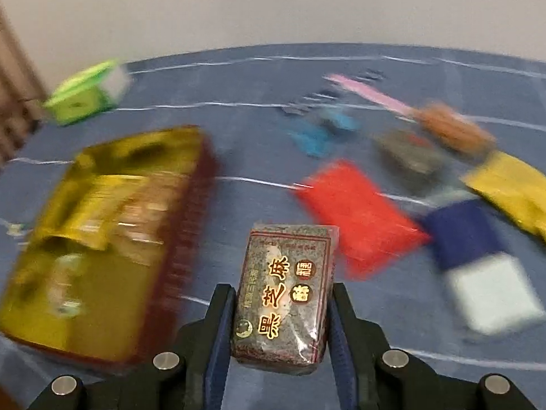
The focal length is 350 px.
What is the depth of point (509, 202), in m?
0.23
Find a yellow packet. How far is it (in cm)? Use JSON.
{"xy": [527, 197], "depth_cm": 21.9}
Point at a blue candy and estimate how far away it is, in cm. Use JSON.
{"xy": [318, 135], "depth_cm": 34.1}
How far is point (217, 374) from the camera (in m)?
0.08
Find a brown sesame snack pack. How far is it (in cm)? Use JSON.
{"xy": [286, 290], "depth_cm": 11.0}
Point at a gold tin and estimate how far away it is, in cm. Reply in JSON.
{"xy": [34, 318], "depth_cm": 27.0}
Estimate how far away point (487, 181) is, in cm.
24.5
